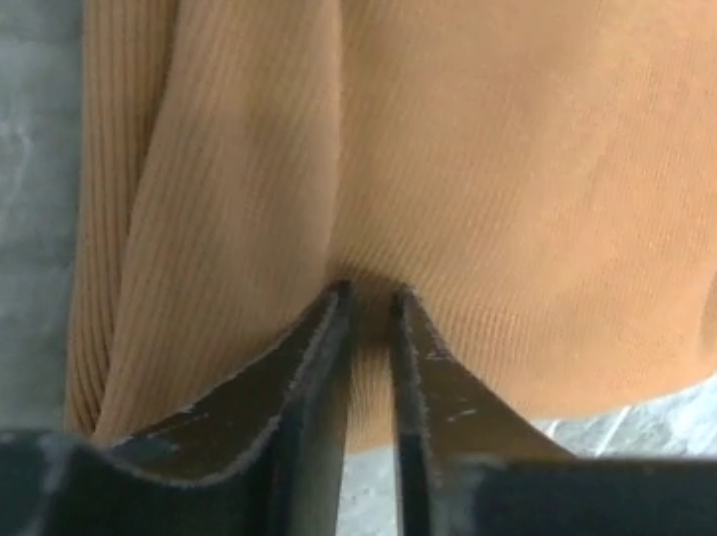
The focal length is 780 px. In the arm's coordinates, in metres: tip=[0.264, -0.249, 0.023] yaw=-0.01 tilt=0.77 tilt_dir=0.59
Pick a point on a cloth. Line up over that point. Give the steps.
Cloth: at (467, 16)
Spot straight below the gripper: (369, 307)
Error right in the picture ≈ 0.018 m
Error up in the picture ≈ 0.053 m
Picture right, in the arm's axes = (cos(yaw), sin(yaw)) = (cos(-0.01), sin(-0.01)) = (1.000, -0.010)
Picture up, in the arm's axes = (-sin(yaw), cos(yaw)) = (0.010, 1.000)
Move = error right × picture right + error up × picture up = 0.018 × (1.000, -0.010) + 0.053 × (0.010, 1.000) = (0.019, 0.053) m
Goal = tip + move = (0.264, -0.249) + (0.019, 0.053) = (0.283, -0.196) m
Distance to move = √(0.019² + 0.053²) = 0.056 m
Lined up to begin with (within 0.02 m)? 0.056 ≥ 0.02, so no
